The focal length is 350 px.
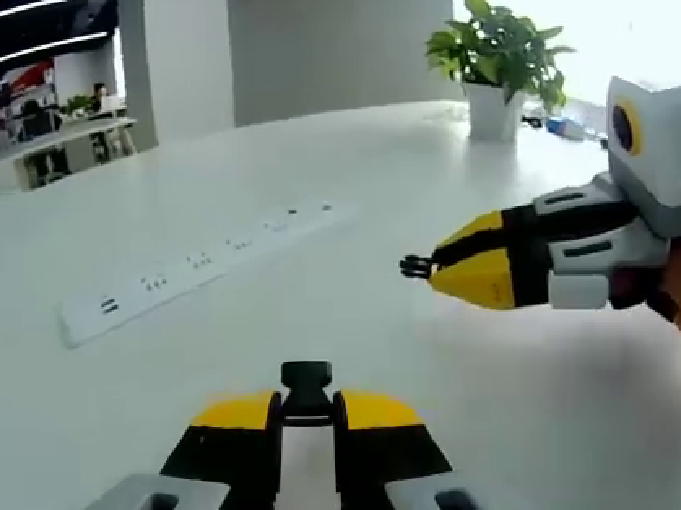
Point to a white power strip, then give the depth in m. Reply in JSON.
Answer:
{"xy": [199, 273], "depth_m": 0.258}

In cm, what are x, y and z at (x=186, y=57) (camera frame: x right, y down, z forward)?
(-119.8, -157.6, 221.9)

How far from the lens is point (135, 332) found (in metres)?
0.20

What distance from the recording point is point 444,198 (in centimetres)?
40.2

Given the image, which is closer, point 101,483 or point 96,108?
point 101,483

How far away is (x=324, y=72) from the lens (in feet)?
8.39

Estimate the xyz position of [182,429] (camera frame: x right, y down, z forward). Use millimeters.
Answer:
(-74, 87, 140)

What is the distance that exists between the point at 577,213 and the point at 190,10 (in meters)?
3.04

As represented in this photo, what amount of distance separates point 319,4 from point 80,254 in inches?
111.85

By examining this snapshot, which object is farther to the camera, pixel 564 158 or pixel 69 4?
pixel 69 4

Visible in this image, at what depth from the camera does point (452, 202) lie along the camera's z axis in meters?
0.39

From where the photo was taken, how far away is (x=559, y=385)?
0.530 ft

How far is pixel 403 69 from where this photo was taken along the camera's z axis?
2171 mm

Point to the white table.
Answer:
(7, 410)

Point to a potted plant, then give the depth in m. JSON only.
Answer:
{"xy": [498, 60], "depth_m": 0.603}

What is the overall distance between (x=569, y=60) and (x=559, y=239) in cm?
219.3

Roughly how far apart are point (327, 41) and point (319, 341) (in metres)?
2.82

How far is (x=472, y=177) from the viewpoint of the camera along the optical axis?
1.556 feet

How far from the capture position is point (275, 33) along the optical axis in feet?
8.59

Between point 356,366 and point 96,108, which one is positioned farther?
point 96,108
